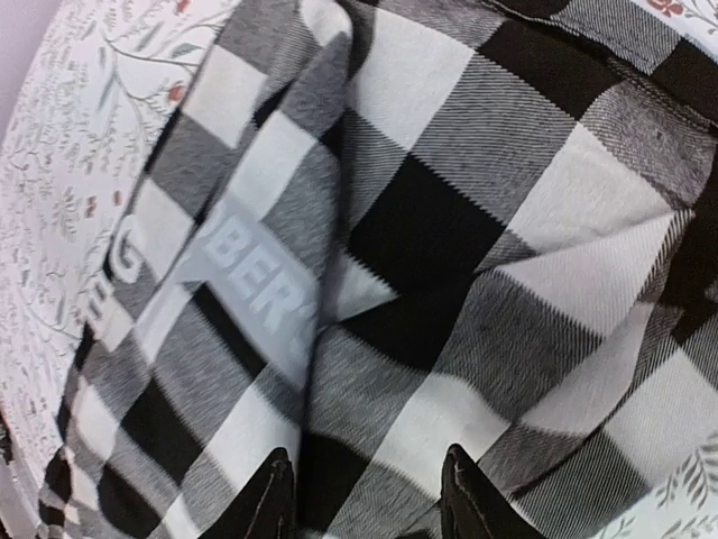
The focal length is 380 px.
Checking: how far is point x=543, y=216 from my camera right now? I need it in cm. Answer in JSON.
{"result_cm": 10.3}
how far between point x=284, y=340 and point x=532, y=176
I need it in cm. Answer in JSON.
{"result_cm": 9.0}
Which one is more in the foreground, point x=532, y=176 or point x=250, y=515? Answer in JSON.
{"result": "point x=250, y=515"}
farther from camera: point x=123, y=252 or point x=293, y=21? Answer in JSON.
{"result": "point x=123, y=252"}
Let me know the depth of point x=552, y=368. I need it in cm. Answer in JSON.
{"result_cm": 9.8}
Could you estimate how far point x=284, y=340 is from the camera? I need it in cm. Answer in JSON.
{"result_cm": 11.5}
